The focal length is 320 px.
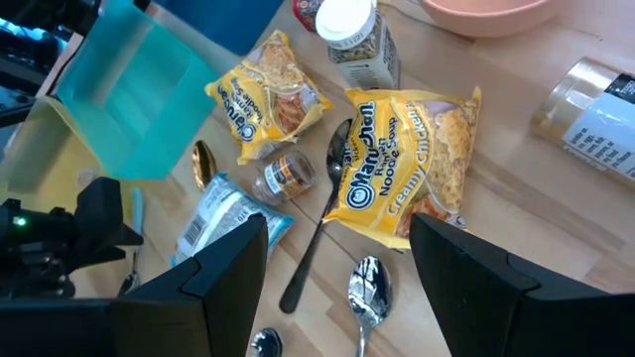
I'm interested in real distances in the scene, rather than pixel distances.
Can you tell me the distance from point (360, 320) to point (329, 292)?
4.1 centimetres

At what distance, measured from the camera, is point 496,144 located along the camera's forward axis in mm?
273

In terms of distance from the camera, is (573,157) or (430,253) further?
(573,157)

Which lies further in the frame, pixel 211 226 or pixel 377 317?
pixel 211 226

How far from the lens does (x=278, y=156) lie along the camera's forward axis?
37.2 centimetres

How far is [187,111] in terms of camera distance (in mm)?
405

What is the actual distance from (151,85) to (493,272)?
557 mm

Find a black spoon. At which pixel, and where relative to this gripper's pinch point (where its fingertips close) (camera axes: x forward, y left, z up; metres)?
(309,255), offset (0.218, 0.017, -0.060)

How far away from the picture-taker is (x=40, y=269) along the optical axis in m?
0.31

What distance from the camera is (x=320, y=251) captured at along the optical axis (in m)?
0.32

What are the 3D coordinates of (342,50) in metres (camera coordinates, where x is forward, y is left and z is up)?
(0.255, -0.022, 0.100)

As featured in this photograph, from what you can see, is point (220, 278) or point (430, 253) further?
point (430, 253)

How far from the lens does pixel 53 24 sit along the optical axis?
486mm

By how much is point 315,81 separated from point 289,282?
0.725 ft

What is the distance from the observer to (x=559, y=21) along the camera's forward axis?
0.888 feet

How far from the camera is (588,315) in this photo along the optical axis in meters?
0.05

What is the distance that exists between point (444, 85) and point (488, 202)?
11.5 centimetres

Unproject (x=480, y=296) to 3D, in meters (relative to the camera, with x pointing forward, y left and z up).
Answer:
(0.070, -0.036, -0.026)
